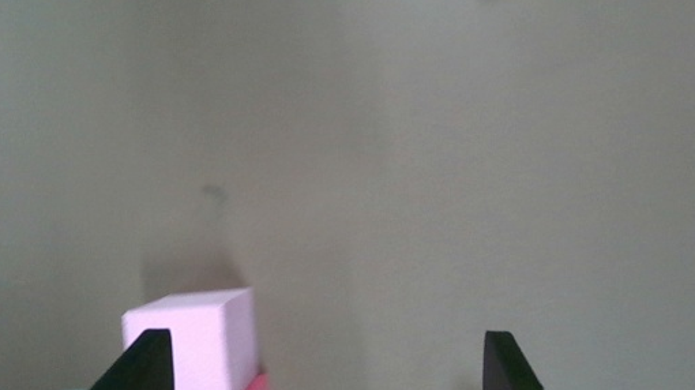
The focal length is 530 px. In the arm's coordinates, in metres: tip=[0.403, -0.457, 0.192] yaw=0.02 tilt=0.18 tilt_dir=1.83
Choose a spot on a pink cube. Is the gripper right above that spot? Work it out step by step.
Pink cube: pixel (195, 342)
Going straight down, the gripper lands at: (360, 276)
Offset right in the image ≈ -0.094 m
Offset up in the image ≈ -0.030 m
Image right, in the arm's axes = (cos(yaw), sin(yaw)) = (cos(0.02), sin(0.02)) = (1.000, 0.020)
Image up, in the arm's axes = (-sin(yaw), cos(yaw)) = (-0.020, 1.000)
Move = offset right · image right + offset up · image up = -0.094 · (1.000, 0.020) + (-0.030) · (-0.020, 1.000) = (-0.093, -0.032) m
Target = tip + move = (0.403, -0.457) + (-0.093, -0.032) = (0.310, -0.489) m
Length of the move = √((-0.093)² + (-0.032)²) = 0.098 m
Lined up (within 0.02 m)? 0.098 ≥ 0.02, so no
